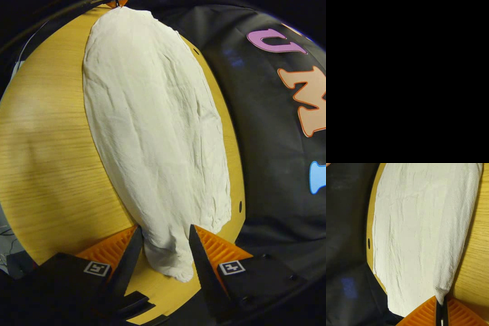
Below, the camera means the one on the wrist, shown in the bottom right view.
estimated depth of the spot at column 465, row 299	10.3 cm
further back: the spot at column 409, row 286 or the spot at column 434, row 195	The spot at column 409, row 286
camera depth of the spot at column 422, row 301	16.6 cm
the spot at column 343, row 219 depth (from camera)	59.3 cm
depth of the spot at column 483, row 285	8.6 cm
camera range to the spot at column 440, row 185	12.6 cm
